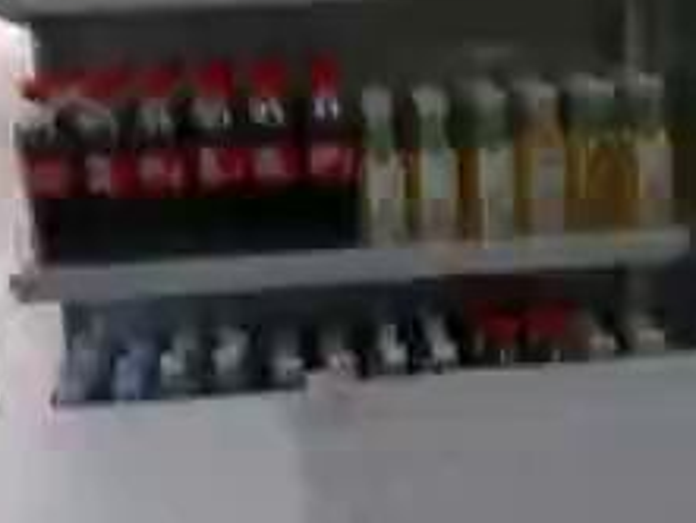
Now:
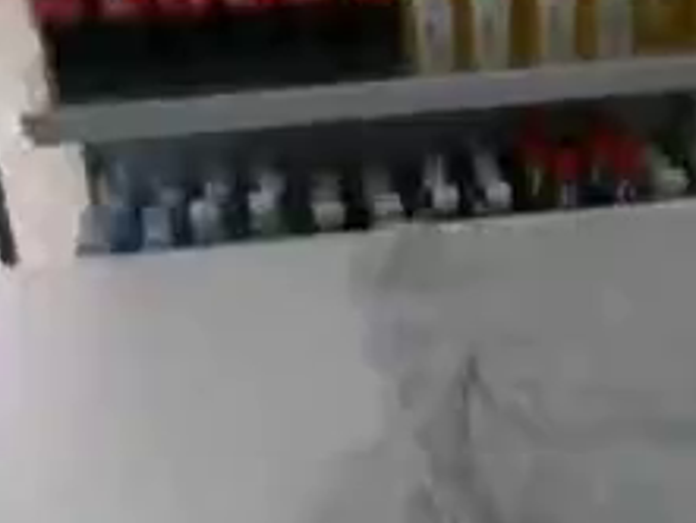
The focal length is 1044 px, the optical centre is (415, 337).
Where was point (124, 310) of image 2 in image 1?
[97, 457]
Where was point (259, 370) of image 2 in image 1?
[206, 500]
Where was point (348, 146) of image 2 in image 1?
[308, 308]
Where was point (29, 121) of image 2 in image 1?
[16, 281]
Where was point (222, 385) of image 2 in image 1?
[175, 512]
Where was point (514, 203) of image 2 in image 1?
[459, 362]
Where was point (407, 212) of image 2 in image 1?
[360, 368]
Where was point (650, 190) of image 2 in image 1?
[583, 352]
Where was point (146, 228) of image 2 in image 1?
[118, 381]
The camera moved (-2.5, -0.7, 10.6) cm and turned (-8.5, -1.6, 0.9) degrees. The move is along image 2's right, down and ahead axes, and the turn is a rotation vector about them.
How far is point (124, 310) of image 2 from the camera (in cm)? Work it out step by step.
Same point in image 1: (97, 457)
Lens distortion: small
Corrected for the turn = (97, 457) rotated by (8.5, 1.6, -0.9) degrees = (131, 306)
Disparity in x = 131 - 124 = 7 px, too small to triangulate
Estimated depth: about 44.6 cm
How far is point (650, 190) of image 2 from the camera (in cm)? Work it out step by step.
Same point in image 1: (583, 352)
Lens distortion: small
Corrected for the turn = (583, 352) rotated by (8.5, 1.6, -0.9) degrees = (614, 193)
Disparity in x = 614 - 650 = -36 px
Pixels from centre = 614 - 415 = 199 px
Depth = (focal length * move right - pixels from centre * move ahead) / disparity = (1044 * (-2.5) - 199 * 10.6) / (-36) = (-2610 - 2109.4) / (-36) = -4719.4 / (-36) = 131.1 cm
